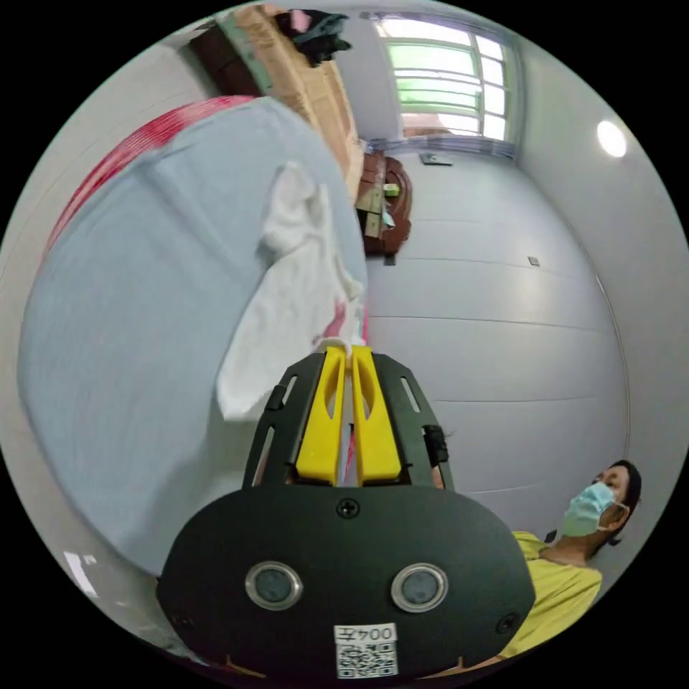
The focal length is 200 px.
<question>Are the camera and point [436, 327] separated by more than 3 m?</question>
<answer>Nope</answer>
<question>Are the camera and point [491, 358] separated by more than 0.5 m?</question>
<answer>Yep</answer>
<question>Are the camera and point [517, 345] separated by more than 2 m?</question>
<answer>Nope</answer>
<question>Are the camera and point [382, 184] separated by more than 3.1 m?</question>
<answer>Nope</answer>
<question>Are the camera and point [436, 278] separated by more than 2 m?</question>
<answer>Nope</answer>
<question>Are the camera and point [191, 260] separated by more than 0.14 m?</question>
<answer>Yep</answer>
